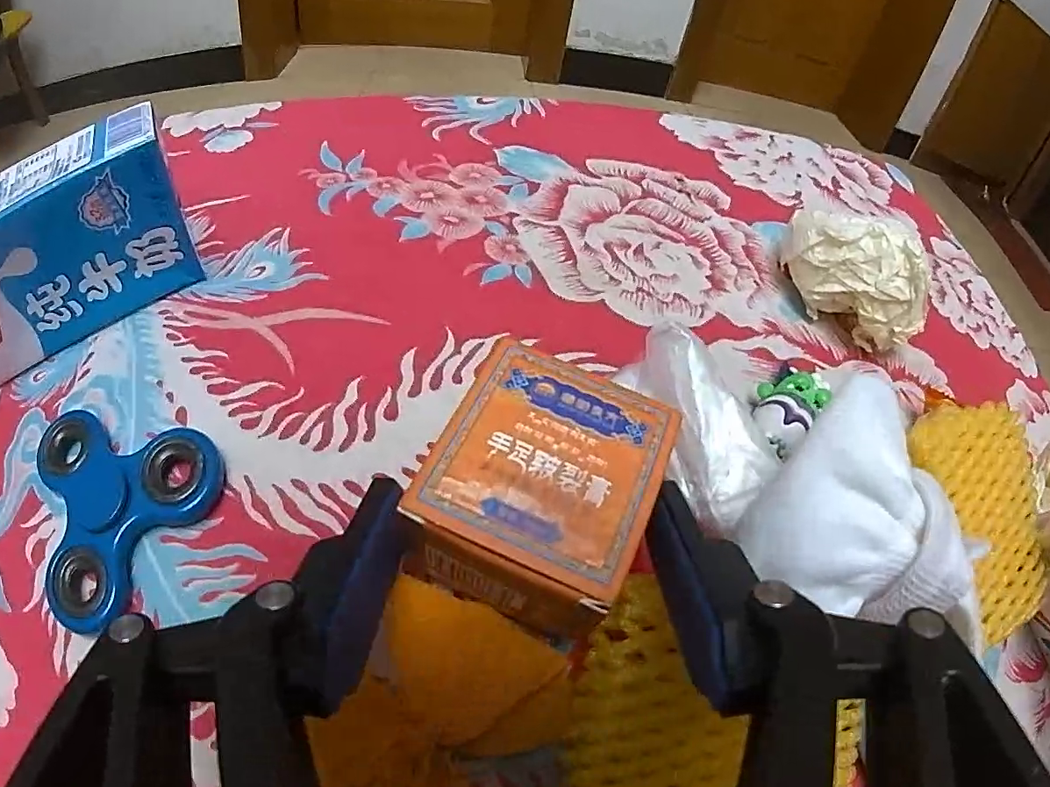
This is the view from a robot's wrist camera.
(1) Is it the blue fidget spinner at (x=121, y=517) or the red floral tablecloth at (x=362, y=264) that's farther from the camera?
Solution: The red floral tablecloth.
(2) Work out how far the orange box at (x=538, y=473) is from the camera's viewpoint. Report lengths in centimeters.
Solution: 10.2cm.
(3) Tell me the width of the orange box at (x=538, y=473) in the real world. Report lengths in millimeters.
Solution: 43mm.
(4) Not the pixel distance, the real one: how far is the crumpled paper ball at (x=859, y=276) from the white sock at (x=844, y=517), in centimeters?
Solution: 13.4cm.
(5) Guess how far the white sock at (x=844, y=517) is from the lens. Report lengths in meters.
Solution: 0.081m.
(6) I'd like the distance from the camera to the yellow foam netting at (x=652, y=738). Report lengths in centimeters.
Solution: 9.3cm.
